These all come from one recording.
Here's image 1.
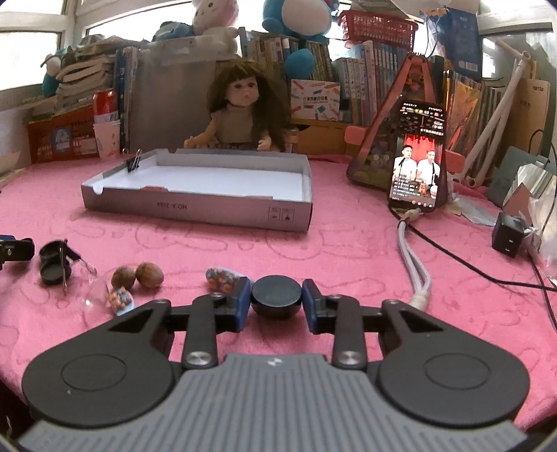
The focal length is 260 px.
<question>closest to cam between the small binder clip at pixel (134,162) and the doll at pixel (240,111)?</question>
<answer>the small binder clip</answer>
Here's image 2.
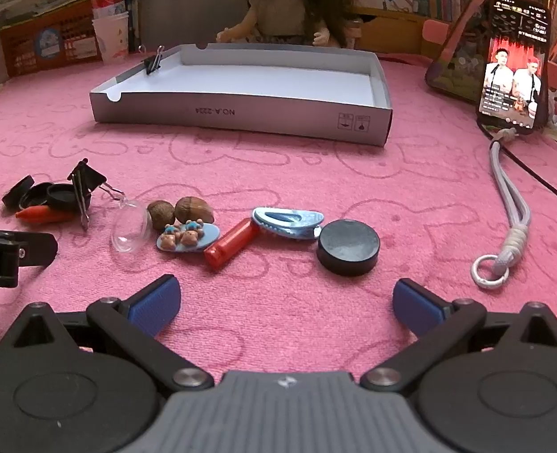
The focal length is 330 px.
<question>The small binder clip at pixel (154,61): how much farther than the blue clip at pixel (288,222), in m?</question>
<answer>0.209 m</answer>
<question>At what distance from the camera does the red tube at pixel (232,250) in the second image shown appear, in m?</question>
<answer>0.175 m</answer>
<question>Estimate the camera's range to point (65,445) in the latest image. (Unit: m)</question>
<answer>0.035 m</answer>
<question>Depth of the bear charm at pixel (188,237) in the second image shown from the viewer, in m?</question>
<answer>0.171 m</answer>
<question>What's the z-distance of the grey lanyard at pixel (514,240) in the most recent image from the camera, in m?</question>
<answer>0.166 m</answer>
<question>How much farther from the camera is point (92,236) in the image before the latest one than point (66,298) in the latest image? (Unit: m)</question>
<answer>0.081 m</answer>
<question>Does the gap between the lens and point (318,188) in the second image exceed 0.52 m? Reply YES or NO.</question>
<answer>NO</answer>
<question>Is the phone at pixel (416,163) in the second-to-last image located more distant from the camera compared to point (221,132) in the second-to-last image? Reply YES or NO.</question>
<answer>NO</answer>
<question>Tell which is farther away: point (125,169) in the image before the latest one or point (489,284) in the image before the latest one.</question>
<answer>point (125,169) in the image before the latest one</answer>
